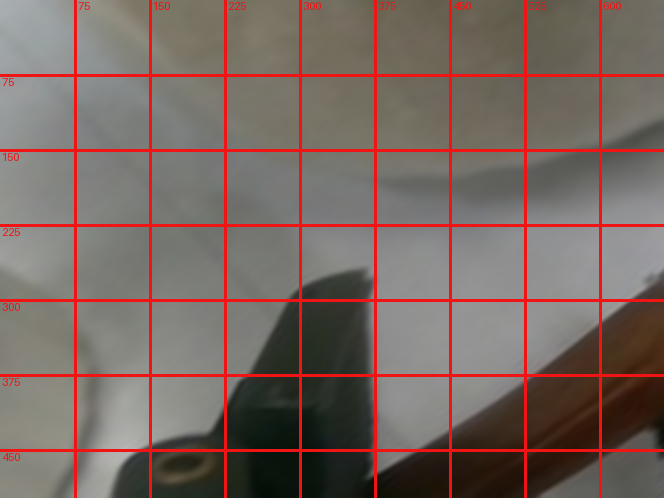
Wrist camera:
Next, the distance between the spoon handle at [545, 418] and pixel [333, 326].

approx. 26 millimetres

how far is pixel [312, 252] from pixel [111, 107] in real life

approx. 75 millimetres

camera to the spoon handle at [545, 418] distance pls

approx. 80 millimetres

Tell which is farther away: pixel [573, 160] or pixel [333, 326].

pixel [573, 160]

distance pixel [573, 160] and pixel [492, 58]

approx. 49 millimetres

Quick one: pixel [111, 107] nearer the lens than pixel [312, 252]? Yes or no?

no

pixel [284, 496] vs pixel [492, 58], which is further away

pixel [492, 58]

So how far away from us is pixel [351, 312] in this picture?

approx. 91 millimetres

